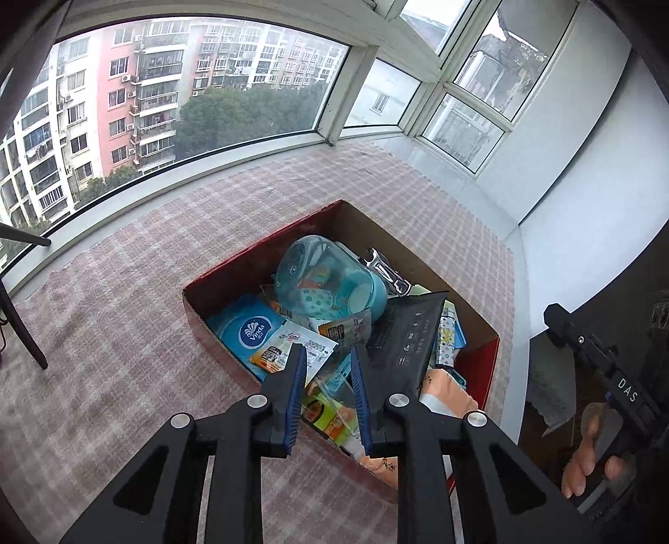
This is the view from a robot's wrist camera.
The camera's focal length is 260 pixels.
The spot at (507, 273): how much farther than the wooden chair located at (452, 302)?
not in the image

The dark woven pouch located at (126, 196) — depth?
no dark woven pouch visible

